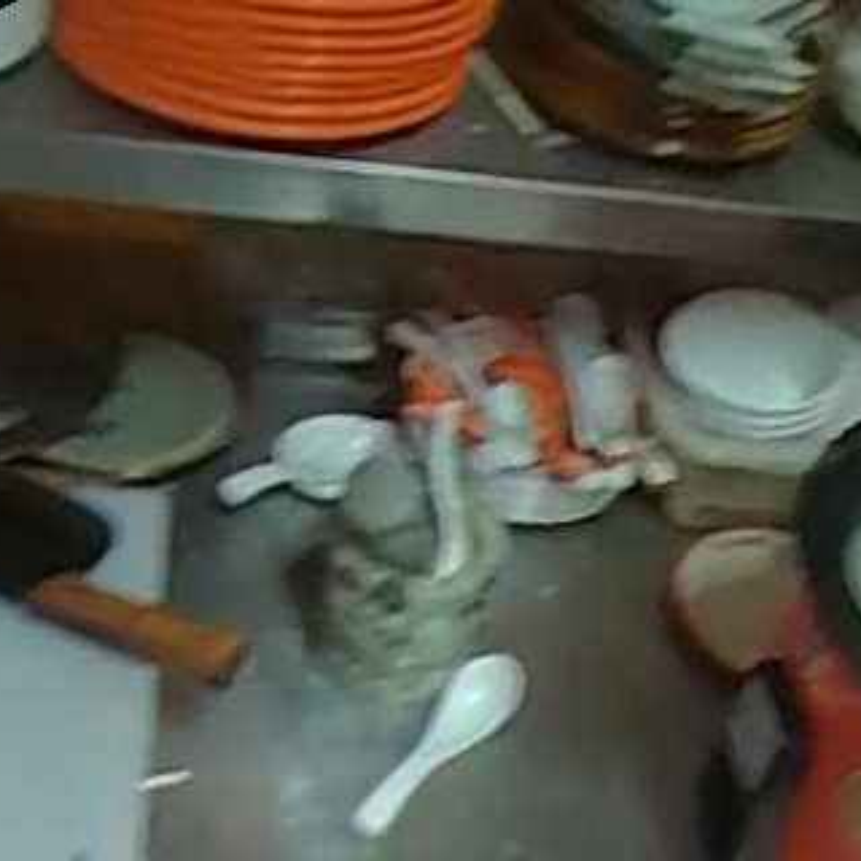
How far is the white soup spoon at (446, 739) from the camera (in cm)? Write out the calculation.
Edges: (518, 661), (352, 827)
True size across the view ≈ 13.7 cm
Apparent size = sqrt((518 - 352)^2 + (827 - 661)^2) = 235 px
Focal length ≈ 1570 px
Depth = focal length * true size / apparent size = 1570 * 13.7 / 235 = 91.5 cm
